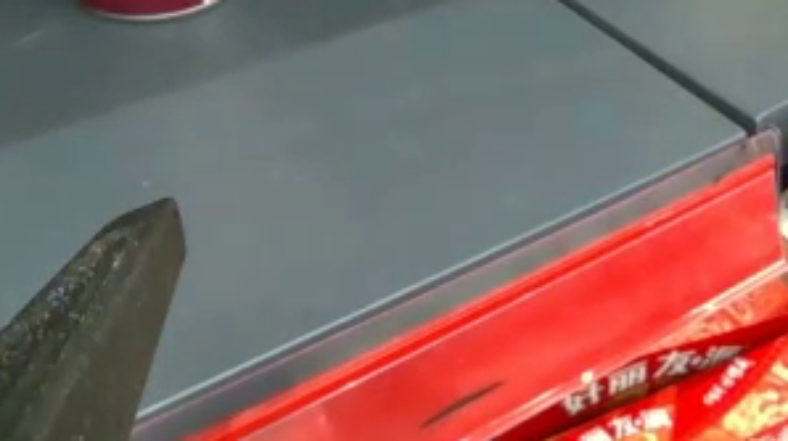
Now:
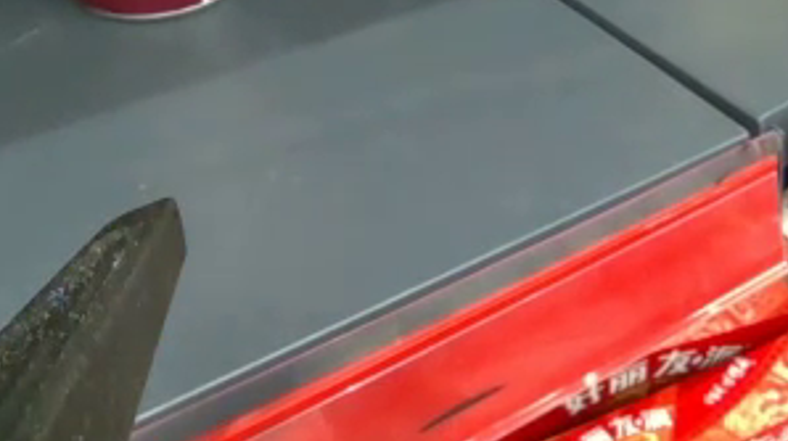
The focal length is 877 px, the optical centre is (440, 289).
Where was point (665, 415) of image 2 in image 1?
[664, 415]
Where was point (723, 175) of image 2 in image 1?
[720, 174]
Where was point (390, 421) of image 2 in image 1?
[389, 417]
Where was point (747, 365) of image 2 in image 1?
[745, 366]
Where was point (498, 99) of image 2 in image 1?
[497, 99]
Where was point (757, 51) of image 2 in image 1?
[754, 52]
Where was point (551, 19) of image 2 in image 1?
[550, 20]
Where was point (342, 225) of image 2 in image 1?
[342, 224]
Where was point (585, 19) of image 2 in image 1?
[584, 20]
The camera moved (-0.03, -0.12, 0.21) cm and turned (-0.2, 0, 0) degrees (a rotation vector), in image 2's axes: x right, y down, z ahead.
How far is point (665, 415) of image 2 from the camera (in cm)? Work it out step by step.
Match in image 1: (664, 415)
Lens distortion: small
Corrected for the turn = (664, 415) rotated by (0.2, 0, 0) degrees = (664, 412)
Shift in y = 412 - 415 = -3 px, too small to triangulate
Estimated depth ≈ 55.6 cm
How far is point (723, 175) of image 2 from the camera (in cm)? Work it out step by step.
Match in image 1: (720, 174)
Lens distortion: small
Corrected for the turn = (720, 174) rotated by (0.2, 0, 0) degrees = (720, 171)
Shift in y = 171 - 175 = -4 px, too small to triangulate
Estimated depth ≈ 26.2 cm
